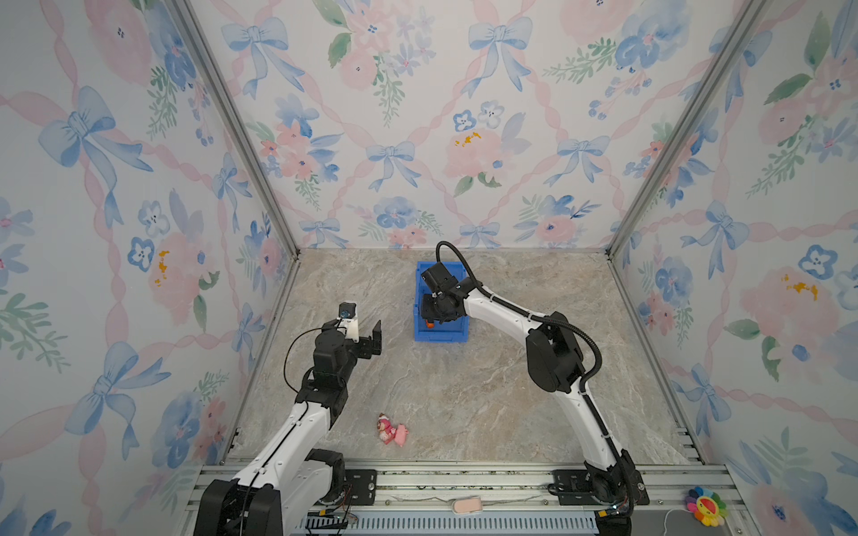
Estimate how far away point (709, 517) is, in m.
0.71
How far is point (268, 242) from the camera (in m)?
1.11
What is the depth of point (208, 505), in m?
0.41
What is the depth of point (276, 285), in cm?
116.6
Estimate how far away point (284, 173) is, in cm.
101.8
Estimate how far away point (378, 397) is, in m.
0.89
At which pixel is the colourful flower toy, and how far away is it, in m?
(708, 507), 0.715 m
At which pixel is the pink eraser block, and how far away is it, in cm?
(462, 505), 70.8 cm
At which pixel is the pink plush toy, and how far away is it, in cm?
(389, 434), 79.9 cm
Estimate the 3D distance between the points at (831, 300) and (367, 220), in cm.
111.4
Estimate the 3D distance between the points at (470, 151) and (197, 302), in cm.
80.3
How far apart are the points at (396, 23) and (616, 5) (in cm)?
47.6
